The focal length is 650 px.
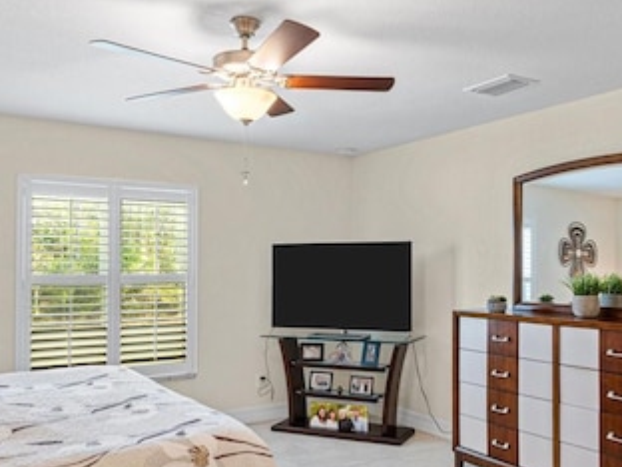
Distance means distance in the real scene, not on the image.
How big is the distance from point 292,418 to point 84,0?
3.84 metres

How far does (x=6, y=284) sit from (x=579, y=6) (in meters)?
4.09

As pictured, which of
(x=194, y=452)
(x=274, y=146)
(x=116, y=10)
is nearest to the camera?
(x=194, y=452)

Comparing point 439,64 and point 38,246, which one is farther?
point 38,246

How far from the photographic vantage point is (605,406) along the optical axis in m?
3.35

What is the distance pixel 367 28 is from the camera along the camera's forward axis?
296cm

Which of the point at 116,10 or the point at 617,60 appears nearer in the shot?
the point at 116,10

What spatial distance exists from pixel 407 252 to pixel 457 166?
0.79 m

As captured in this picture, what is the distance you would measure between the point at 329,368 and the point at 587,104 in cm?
287

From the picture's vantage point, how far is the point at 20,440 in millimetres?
2416

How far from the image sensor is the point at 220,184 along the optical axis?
18.5 ft

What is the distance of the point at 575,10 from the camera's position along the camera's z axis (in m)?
2.72

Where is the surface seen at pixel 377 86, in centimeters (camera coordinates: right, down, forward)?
(30, -64, 285)

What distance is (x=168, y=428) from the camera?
2.48 metres

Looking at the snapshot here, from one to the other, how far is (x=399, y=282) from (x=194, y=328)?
1745mm

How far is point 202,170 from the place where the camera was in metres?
5.56

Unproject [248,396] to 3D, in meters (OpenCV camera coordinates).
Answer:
(-0.54, 1.42, 5.68)

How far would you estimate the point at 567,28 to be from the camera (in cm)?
292

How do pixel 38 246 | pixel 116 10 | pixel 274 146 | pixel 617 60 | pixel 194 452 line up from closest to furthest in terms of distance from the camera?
pixel 194 452 < pixel 116 10 < pixel 617 60 < pixel 38 246 < pixel 274 146

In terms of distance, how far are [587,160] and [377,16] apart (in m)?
1.89

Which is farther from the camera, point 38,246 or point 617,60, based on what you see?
point 38,246

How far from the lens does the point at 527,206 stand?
441 centimetres

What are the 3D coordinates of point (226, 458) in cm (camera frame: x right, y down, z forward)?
(-29, 79, 229)
